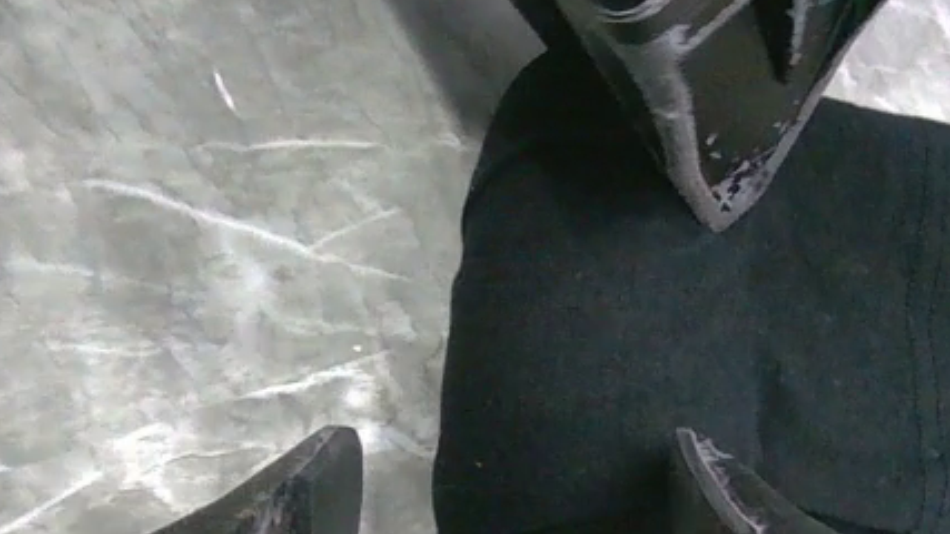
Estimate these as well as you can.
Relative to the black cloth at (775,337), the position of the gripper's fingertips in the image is lower.
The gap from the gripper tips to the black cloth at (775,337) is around 6.3 centimeters.
